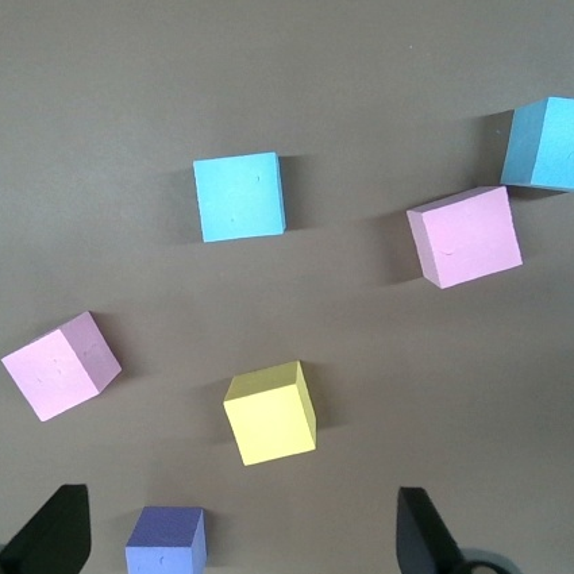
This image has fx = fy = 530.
Can you estimate how wide the pink block at (65, 368) actually is? 78 millimeters
What is the direct line distance between the light blue block at (566, 143) and the pink block at (65, 368)? 415 millimeters
The pink block at (65, 368) — depth? 428 millimeters
How far away from the viewer does the yellow cube at (266, 404) sit? 424 millimeters
